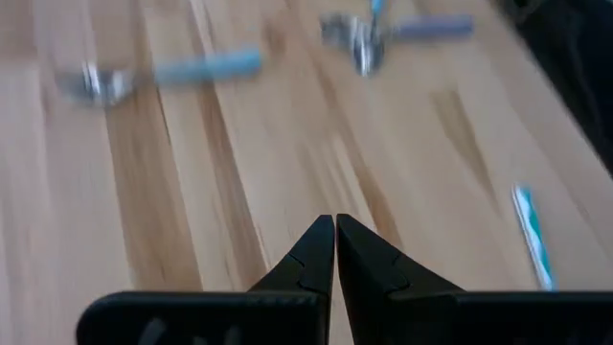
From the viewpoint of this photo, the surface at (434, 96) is 11.1in away.
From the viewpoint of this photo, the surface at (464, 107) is 11.1in away.
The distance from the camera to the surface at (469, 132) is 10.8in.
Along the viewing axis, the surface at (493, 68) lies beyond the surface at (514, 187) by 1.7in.
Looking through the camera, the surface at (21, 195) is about 8.5in away.
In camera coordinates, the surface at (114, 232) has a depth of 8.4in.
